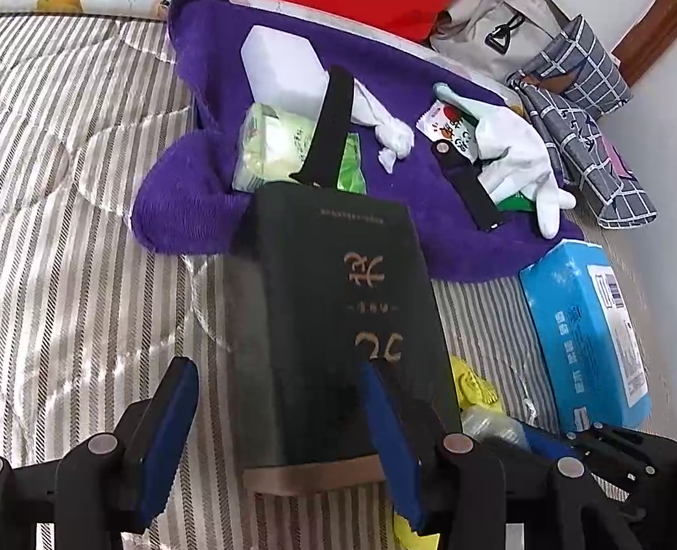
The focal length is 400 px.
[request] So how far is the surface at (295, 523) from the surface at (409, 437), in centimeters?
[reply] Estimated: 11.5 centimeters.
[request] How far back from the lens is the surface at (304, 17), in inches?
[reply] 11.4 inches from the camera.
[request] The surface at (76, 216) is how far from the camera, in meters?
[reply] Maybe 0.172 meters.
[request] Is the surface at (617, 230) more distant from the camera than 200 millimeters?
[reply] Yes
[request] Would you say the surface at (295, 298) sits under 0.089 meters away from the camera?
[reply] No
